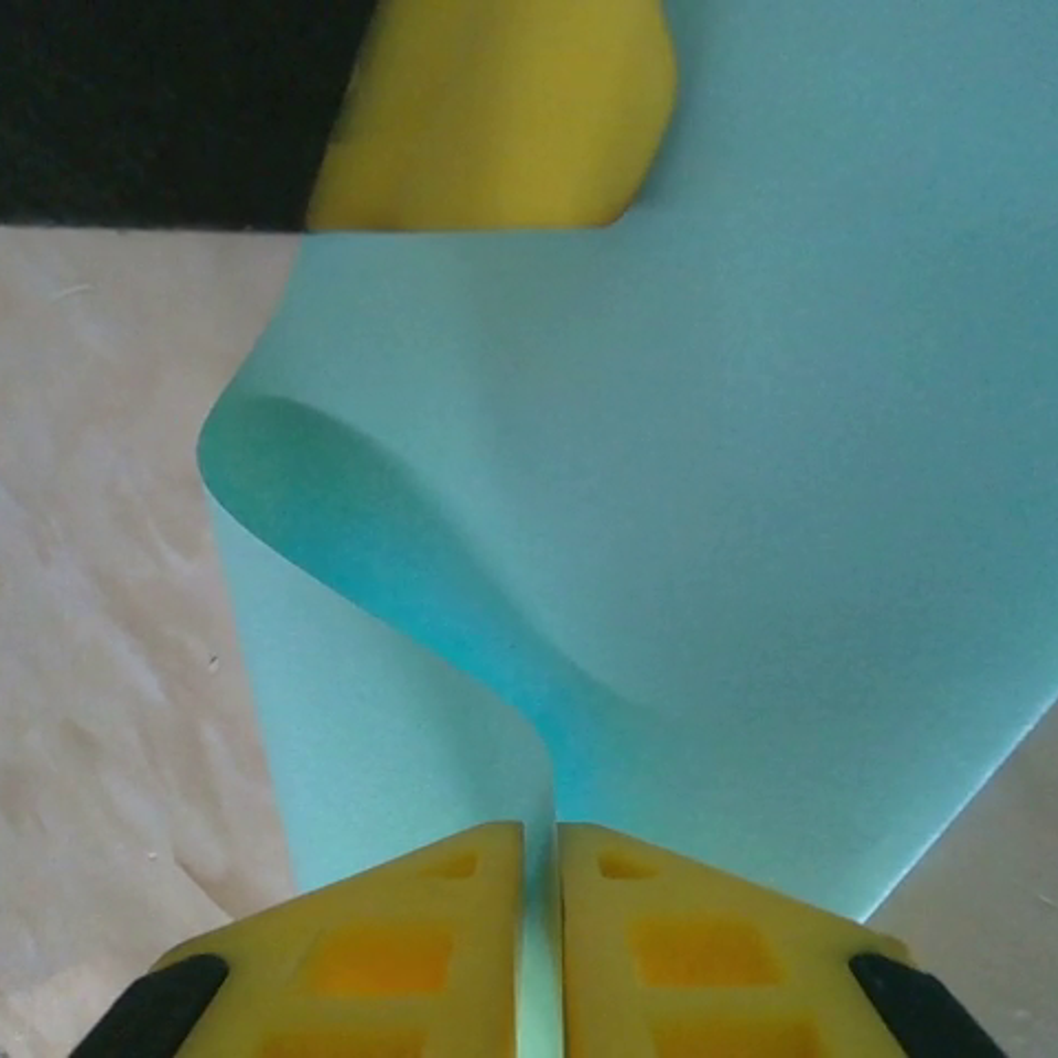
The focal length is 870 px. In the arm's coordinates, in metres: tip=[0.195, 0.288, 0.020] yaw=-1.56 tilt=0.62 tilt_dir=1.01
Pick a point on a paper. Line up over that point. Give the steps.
Paper: at (748, 497)
Spot straight below the gripper: (593, 822)
Error right in the image ≈ 0.018 m
Error up in the image ≈ 0.040 m
Image right, in the arm's axes = (cos(yaw), sin(yaw)) = (cos(-1.56), sin(-1.56)) = (0.011, -1.000)
Image up, in the arm's axes = (-sin(yaw), cos(yaw)) = (1.000, 0.011)
Move = error right × image right + error up × image up = 0.018 × (0.011, -1.000) + 0.040 × (1.000, 0.011) = (0.040, -0.018) m
Target = tip + move = (0.195, 0.288) + (0.040, -0.018) = (0.235, 0.270) m
Length of the move = √(0.040² + (-0.018)²) = 0.044 m
Already lined up (within 0.02 m)? 0.044 ≥ 0.02, so no
